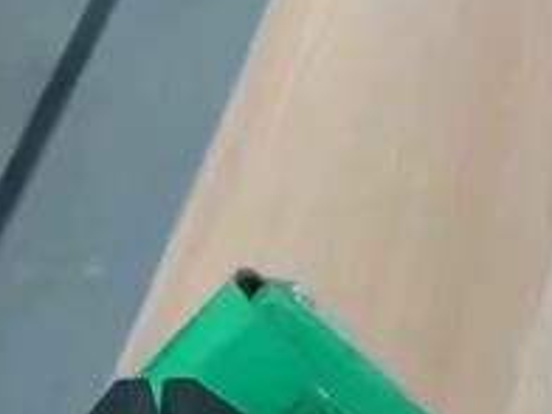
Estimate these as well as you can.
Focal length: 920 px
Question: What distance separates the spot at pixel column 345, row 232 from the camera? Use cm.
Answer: 26 centimeters.

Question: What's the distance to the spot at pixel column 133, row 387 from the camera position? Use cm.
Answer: 10 centimeters.

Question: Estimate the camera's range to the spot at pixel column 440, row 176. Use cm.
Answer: 25 centimeters.

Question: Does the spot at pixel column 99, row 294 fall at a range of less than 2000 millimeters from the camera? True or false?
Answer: True.

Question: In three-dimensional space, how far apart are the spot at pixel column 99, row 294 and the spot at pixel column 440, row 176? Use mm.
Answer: 1329 millimeters.

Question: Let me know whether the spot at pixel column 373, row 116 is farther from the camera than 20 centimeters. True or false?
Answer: True.

